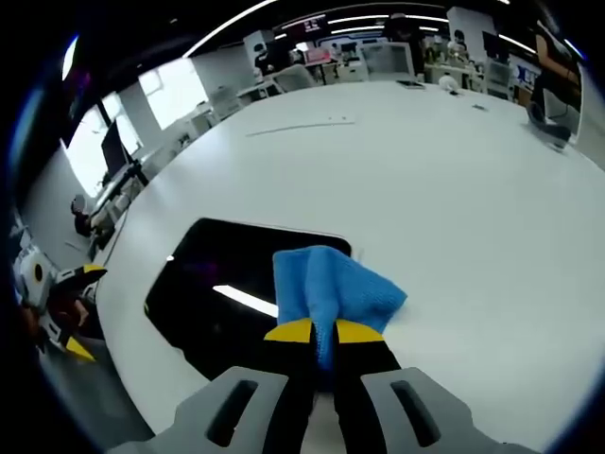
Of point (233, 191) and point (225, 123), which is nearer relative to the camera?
point (233, 191)

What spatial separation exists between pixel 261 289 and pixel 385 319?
100 millimetres

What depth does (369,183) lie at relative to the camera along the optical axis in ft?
0.724

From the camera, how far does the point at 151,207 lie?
38.3 centimetres

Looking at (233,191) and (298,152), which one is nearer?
(233,191)

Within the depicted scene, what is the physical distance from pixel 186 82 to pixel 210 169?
559.9 cm

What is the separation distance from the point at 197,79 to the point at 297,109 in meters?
5.574

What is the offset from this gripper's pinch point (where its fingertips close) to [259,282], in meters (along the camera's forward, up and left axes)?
(0.035, 0.012, 0.059)

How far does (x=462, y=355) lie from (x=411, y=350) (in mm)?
40

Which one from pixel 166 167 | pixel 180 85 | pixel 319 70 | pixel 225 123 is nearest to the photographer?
pixel 166 167

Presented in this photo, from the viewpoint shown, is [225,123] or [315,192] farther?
[225,123]

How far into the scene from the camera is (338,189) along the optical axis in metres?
0.226

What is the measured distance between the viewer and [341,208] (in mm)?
205

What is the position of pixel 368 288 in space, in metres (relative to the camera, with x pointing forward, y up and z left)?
(0.114, -0.034, -0.032)

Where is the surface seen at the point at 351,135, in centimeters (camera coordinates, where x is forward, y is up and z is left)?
(31.8, 16.8, -6.3)

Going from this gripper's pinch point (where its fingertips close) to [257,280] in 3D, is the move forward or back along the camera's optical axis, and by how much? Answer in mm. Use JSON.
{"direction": "forward", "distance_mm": 36}

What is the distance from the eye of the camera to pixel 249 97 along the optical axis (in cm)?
320.8

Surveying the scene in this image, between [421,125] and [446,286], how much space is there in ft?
1.044

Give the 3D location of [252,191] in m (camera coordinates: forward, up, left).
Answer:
(0.271, 0.057, 0.089)

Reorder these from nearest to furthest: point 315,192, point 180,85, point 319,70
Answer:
point 315,192 < point 319,70 < point 180,85

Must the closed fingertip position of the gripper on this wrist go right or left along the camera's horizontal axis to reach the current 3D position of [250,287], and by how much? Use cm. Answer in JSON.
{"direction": "left", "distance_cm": 6.7}

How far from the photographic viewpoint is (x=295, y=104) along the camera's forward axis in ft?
1.990

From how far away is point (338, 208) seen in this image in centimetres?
20.6

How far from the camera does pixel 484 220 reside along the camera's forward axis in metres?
0.148

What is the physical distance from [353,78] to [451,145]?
8.277ft

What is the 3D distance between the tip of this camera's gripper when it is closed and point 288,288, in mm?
34

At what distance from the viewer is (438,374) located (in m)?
0.087
